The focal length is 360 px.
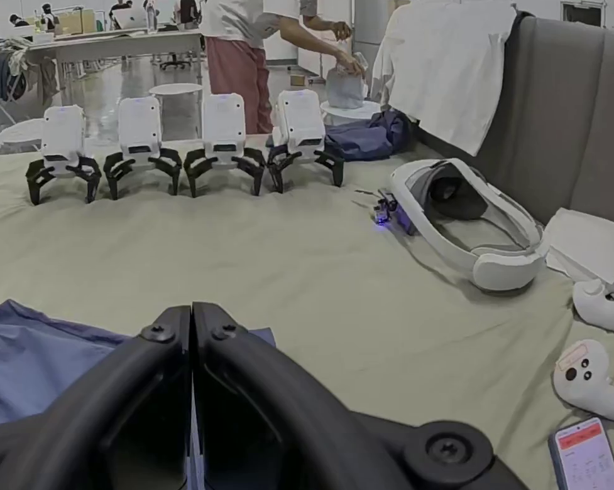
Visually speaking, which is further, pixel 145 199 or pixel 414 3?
pixel 414 3

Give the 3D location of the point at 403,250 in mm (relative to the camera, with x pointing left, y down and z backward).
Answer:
(-150, 12, -556)

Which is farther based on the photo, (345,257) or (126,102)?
(126,102)

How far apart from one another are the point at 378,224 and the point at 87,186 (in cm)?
55.4

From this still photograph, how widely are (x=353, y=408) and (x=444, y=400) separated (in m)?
0.095

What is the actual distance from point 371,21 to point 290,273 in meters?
3.589

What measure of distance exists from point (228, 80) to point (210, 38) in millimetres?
195

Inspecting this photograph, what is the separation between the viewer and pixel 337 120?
1348mm

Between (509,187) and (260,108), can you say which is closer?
(509,187)

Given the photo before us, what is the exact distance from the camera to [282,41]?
16.849ft

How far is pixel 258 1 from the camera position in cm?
114.9

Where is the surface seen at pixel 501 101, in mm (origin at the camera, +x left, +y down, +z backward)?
(-405, -246, -623)

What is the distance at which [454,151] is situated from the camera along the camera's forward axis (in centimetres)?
80.0

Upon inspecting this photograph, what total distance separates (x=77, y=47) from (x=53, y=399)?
2192 millimetres

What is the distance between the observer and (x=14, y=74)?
4.721ft

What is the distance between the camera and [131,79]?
13.958 ft

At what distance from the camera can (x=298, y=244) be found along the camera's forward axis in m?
0.554

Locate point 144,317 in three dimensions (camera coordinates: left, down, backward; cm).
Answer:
(18.4, 9.3, -39.3)

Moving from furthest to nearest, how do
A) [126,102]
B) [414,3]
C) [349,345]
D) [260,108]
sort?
[260,108]
[414,3]
[126,102]
[349,345]

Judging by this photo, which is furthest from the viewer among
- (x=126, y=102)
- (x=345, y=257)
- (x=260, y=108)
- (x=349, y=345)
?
(x=260, y=108)

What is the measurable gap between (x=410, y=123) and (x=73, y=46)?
2.000 m

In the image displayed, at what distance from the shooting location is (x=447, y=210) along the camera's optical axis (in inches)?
25.32

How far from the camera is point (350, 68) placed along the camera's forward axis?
1.281 metres
